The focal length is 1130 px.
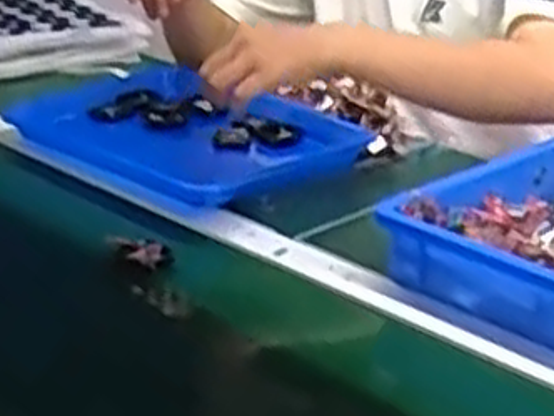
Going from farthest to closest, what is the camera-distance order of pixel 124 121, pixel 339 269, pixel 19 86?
pixel 19 86 > pixel 124 121 > pixel 339 269

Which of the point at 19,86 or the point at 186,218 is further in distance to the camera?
the point at 19,86

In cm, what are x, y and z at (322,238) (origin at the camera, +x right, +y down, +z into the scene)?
(4.0, 2.7, 100.3)

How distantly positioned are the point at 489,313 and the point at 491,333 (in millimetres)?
15

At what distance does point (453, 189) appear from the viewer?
36.51 inches

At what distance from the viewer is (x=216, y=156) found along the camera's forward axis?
1.119 metres

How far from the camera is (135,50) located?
55.45 inches

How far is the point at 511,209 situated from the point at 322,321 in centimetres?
19.8

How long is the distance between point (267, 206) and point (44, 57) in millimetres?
448

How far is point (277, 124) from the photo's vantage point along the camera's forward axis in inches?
44.82

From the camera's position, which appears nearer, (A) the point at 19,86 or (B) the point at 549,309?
(B) the point at 549,309

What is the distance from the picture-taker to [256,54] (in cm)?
97.8

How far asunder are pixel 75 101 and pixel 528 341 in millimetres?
594

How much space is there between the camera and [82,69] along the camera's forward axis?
4.505ft

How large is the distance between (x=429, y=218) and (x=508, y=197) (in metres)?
0.122

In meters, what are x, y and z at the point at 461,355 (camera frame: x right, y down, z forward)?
(0.132, 0.106, 0.817)

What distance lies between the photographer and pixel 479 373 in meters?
0.788

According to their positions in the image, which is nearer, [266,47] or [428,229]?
[428,229]

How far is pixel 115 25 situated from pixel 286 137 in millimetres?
386

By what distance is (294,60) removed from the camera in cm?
98.1

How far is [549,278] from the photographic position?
2.640 ft

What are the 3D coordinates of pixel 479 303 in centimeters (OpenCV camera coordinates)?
(14.5, 6.9, 82.5)

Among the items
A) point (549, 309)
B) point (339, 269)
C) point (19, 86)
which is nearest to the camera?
point (549, 309)
